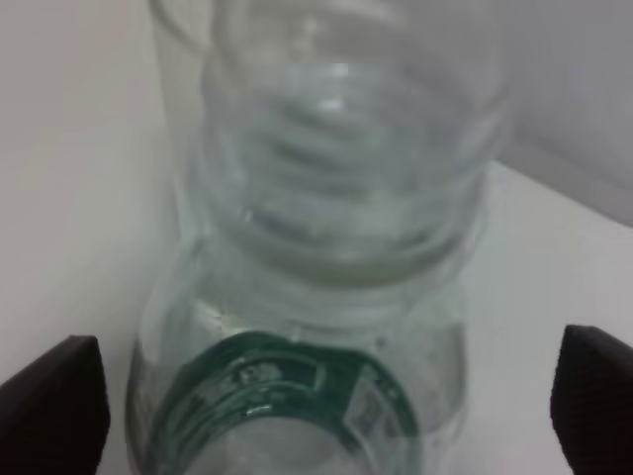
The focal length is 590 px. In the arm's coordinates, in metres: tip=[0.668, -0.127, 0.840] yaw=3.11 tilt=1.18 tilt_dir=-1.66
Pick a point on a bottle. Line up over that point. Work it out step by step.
Bottle: at (401, 109)
Where the gripper would land: below the picture
Offset right in the picture ≈ 0.057 m
Offset up in the picture ≈ 0.233 m
Picture right, in the arm's axes = (cos(yaw), sin(yaw)) = (cos(3.11), sin(3.11)) = (-1.000, 0.032)
Picture up, in the arm's axes = (-sin(yaw), cos(yaw)) = (-0.032, -1.000)
Move = offset right * picture right + offset up * picture up = 0.057 * (-1.000, 0.032) + 0.233 * (-0.032, -1.000) = (-0.064, -0.231) m
Goal = tip + move = (0.668, -0.127) + (-0.064, -0.231) = (0.604, -0.358) m
Distance to move = sqrt((-0.064)^2 + (-0.231)^2) = 0.240 m
Lined up before moving (within 0.02 m)? 0.240 >= 0.02, so no
